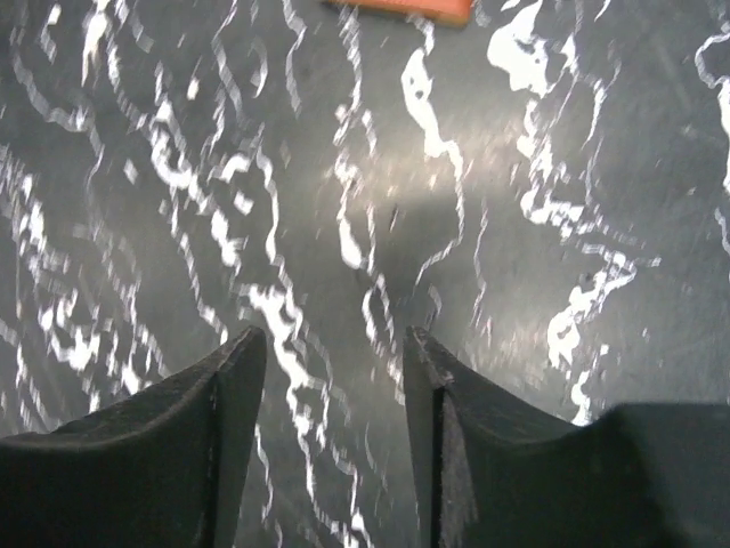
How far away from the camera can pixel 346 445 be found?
0.952ft

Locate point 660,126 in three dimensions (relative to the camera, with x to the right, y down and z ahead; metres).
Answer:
(0.148, -0.074, 0.248)

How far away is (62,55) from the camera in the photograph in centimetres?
27.5

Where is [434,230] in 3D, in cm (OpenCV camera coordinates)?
(3.7, -2.4, 26.7)

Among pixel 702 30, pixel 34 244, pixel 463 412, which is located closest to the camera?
pixel 463 412

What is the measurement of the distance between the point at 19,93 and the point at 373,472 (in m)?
0.302

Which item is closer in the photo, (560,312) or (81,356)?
(560,312)

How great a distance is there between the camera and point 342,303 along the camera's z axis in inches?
10.94

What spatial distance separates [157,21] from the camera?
10.49 inches

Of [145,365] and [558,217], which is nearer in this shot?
[558,217]

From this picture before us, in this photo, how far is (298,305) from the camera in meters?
0.281

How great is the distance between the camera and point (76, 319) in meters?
0.297

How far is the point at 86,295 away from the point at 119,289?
0.073ft

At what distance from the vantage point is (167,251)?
285 millimetres

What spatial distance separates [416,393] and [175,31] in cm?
24.7

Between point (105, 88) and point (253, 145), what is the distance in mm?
92

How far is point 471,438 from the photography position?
6.6 centimetres

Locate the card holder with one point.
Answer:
[397, 9]
